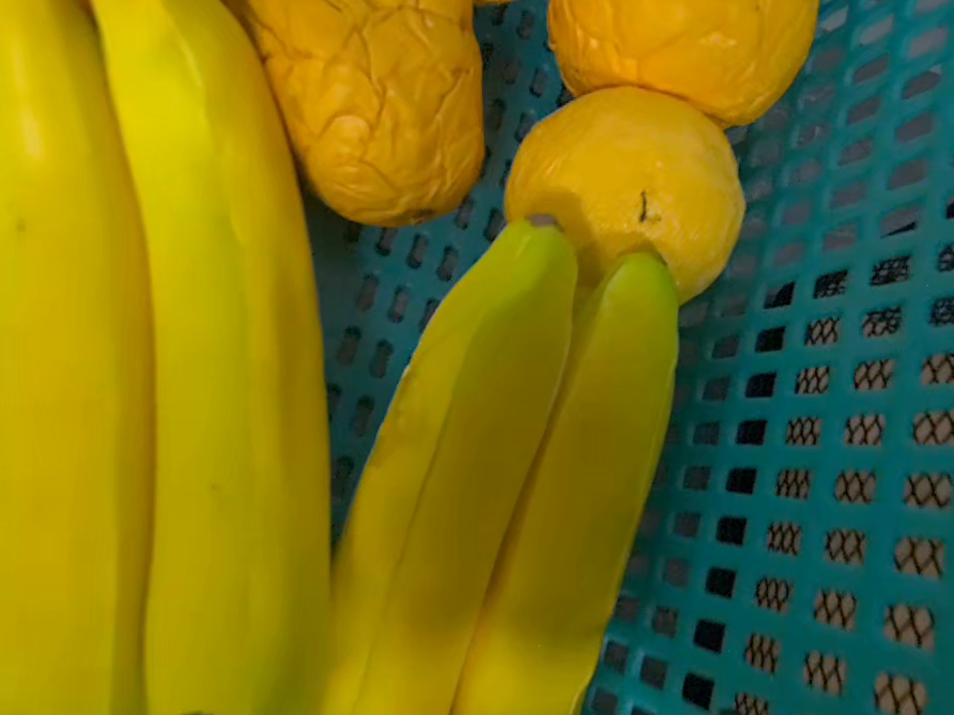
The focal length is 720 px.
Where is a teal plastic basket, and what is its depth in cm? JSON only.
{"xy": [866, 591], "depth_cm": 12.4}
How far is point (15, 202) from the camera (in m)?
0.14
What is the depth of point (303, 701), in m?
0.14
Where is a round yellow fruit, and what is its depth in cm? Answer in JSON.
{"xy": [624, 164], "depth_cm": 15.7}
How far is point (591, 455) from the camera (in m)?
0.15
